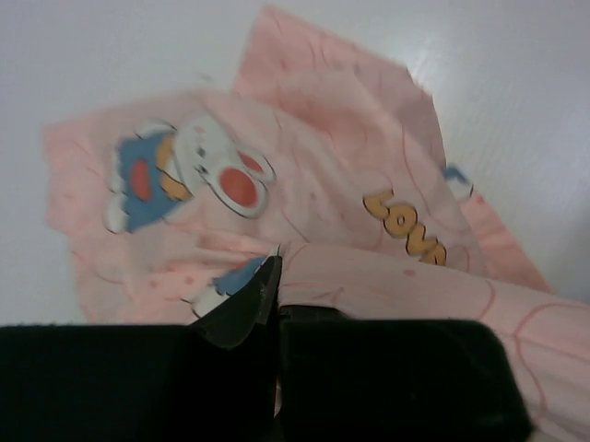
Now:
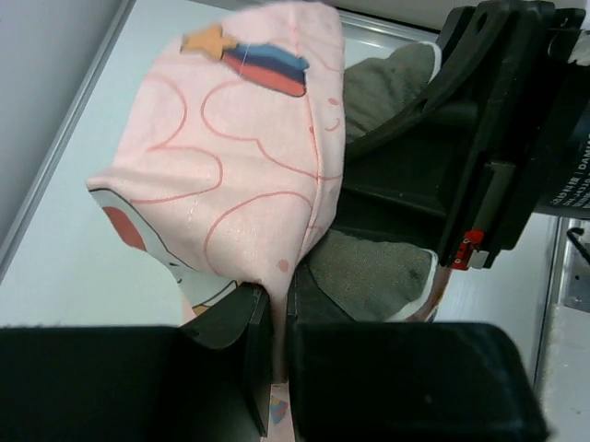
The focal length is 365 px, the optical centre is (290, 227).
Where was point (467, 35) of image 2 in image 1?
moved
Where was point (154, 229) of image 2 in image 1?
moved
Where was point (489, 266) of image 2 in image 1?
moved
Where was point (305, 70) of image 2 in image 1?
moved
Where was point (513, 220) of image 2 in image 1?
moved
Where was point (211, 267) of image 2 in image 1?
moved
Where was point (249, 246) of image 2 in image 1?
moved
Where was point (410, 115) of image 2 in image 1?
moved
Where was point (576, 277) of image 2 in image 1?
out of view
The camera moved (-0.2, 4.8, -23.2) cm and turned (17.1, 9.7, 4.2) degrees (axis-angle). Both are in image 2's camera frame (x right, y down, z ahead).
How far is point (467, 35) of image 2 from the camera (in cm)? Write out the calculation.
Same point in image 1: it moved, so can't triangulate
Estimated depth ≈ 11.2 cm
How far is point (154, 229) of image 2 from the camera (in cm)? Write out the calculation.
Same point in image 1: it moved, so can't triangulate
Estimated depth ≈ 12.0 cm
